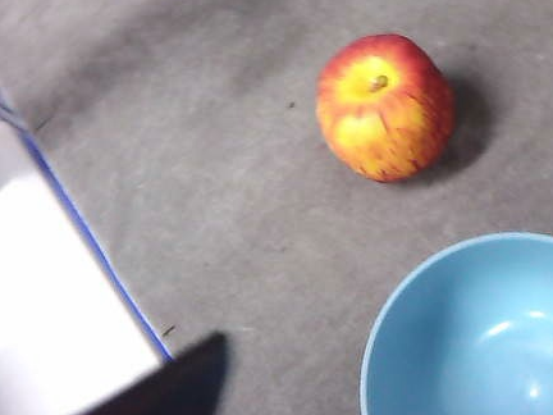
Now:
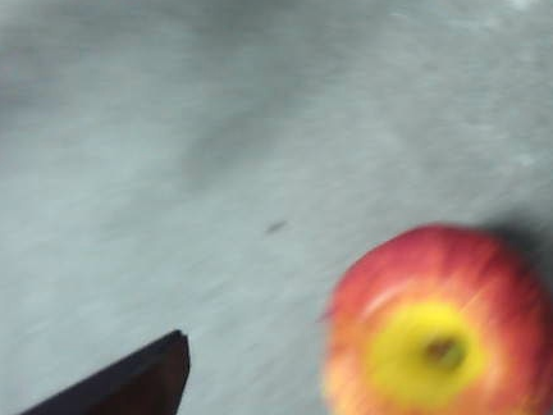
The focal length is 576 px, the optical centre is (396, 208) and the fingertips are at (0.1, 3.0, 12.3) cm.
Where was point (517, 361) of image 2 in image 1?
[414, 75]
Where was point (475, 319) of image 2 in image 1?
[391, 58]
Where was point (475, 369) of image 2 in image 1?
[392, 83]
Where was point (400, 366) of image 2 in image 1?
[354, 93]
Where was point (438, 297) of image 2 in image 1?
[372, 55]
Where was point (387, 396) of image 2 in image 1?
[346, 104]
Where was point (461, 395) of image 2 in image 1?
[385, 95]
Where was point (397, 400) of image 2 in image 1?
[351, 103]
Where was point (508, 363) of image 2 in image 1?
[409, 75]
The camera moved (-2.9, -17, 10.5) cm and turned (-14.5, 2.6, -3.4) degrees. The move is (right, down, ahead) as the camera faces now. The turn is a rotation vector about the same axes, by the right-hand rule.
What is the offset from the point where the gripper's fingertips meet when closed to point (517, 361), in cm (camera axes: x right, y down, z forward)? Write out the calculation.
Same point in image 1: (414, 75)
Lens distortion: small
With the camera's turn undone = (414, 75) rotated by (14.5, -2.6, 3.4) degrees = (401, -91)
Parallax in y = -91 − 361 = -452 px
Pixels from centre = -91 − 208 = -299 px
Depth = (focal length × move down − pixels from centre × move ahead) ÷ parallax = (576 × (-17) − (-299) × 10.5) ÷ (-452) = (-9792 − (-3139.5)) ÷ (-452) = -6652.5 ÷ (-452) = 14.7 cm
Right of the camera = (x − centre x) × depth ÷ focal length = (517 − 396) × 14.7 ÷ 576 = 3.1 cm
Down from the camera = (y − centre y) × depth ÷ focal length = (361 − 208) × 14.7 ÷ 576 = 3.9 cm
Offset = (right, down, depth) − fingertips = (3.1, 3.9, 14.7) − (0.1, 3.0, 12.3) = (3.0, 0.9, 2.4) cm
Between the fingers? no
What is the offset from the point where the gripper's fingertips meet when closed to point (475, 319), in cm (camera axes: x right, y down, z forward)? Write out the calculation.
Same point in image 1: (391, 58)
Lens distortion: small
With the camera's turn undone = (391, 58) rotated by (14.5, -2.6, 3.4) degrees = (377, -114)
Parallax in y = -114 − 319 = -433 px
Pixels from centre = -114 − 208 = -322 px
Depth = (focal length × move down − pixels from centre × move ahead) ÷ parallax = (576 × (-17) − (-322) × 10.5) ÷ (-433) = (-9792 − (-3381)) ÷ (-433) = -6411 ÷ (-433) = 14.8 cm
Right of the camera = (x − centre x) × depth ÷ focal length = (475 − 396) × 14.8 ÷ 576 = 2.0 cm
Down from the camera = (y − centre y) × depth ÷ focal length = (319 − 208) × 14.8 ÷ 576 = 2.9 cm
Offset = (right, down, depth) − fingertips = (2.0, 2.9, 14.8) − (0.1, 3.0, 12.3) = (1.9, -0.1, 2.5) cm
Between the fingers? no
